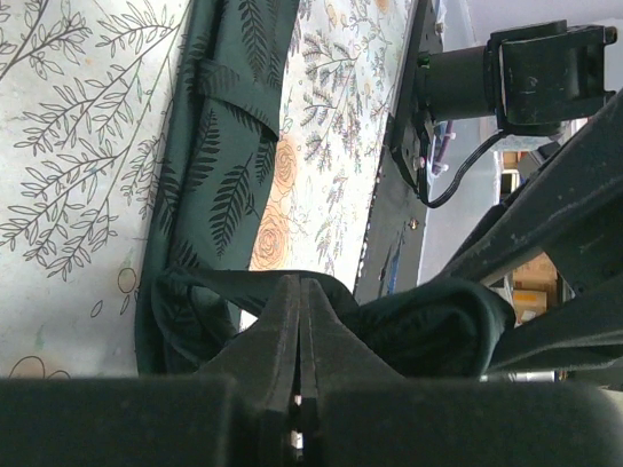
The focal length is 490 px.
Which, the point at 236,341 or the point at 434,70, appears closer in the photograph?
the point at 236,341

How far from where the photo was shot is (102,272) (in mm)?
158

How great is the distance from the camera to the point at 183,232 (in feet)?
0.600

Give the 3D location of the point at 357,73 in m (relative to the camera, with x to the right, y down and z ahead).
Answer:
(0.033, -0.114, 0.348)

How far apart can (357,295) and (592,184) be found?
227 millimetres

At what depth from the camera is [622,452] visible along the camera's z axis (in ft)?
0.101

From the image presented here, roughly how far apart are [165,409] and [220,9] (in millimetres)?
201

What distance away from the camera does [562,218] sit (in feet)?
0.413

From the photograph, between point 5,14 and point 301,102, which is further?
point 301,102

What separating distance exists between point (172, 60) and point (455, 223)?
1.547ft

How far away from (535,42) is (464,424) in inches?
16.33

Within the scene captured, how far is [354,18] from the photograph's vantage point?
34.4 cm

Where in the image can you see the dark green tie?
(222, 172)

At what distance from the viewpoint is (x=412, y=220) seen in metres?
0.440

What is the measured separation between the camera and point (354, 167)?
34.0 cm

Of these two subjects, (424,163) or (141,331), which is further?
(424,163)

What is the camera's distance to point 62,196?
14.5 cm

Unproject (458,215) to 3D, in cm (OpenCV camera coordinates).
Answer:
(18.3, -2.2, 61.4)
